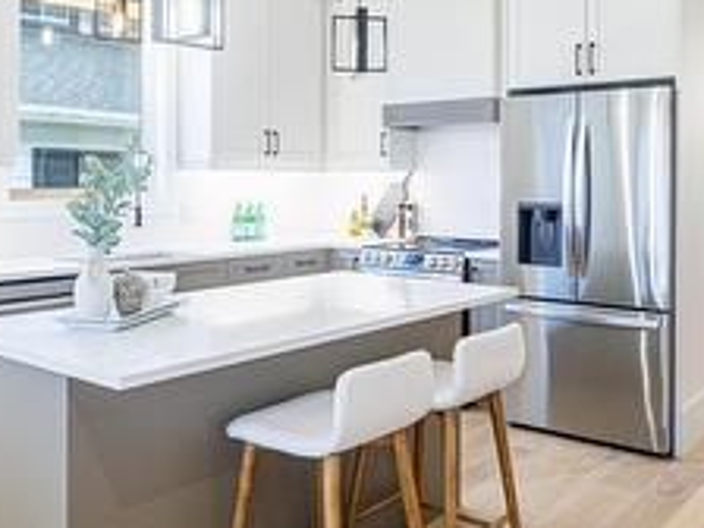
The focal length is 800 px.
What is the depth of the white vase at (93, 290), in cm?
222.9
